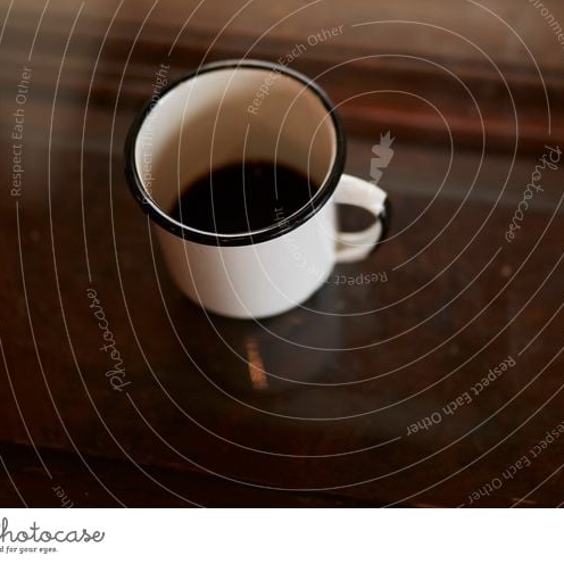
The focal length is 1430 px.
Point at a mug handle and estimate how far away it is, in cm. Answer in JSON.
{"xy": [370, 204], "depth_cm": 56.5}
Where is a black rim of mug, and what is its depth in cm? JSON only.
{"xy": [235, 237], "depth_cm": 52.6}
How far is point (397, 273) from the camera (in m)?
0.607
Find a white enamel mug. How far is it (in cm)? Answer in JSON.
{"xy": [234, 137], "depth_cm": 59.1}
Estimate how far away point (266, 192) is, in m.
0.585
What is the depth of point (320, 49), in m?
0.662
